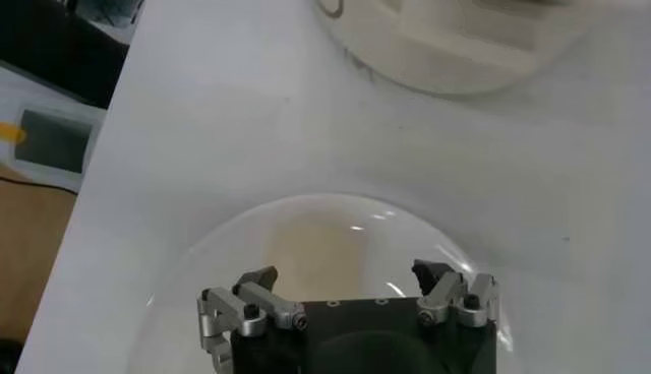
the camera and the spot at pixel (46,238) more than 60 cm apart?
yes
